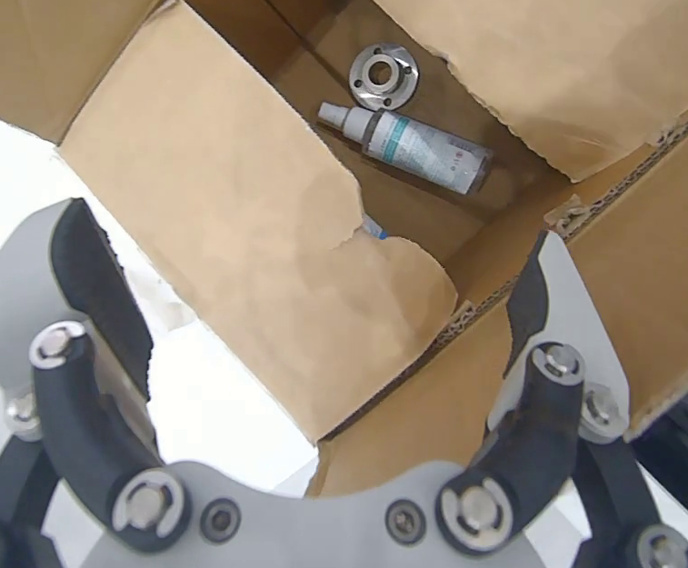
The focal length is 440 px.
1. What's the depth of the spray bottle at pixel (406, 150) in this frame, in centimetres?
32
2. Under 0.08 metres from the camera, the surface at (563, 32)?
no
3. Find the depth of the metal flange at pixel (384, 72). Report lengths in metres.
0.34
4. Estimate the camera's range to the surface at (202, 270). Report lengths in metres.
0.24
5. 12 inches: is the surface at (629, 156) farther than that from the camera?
no
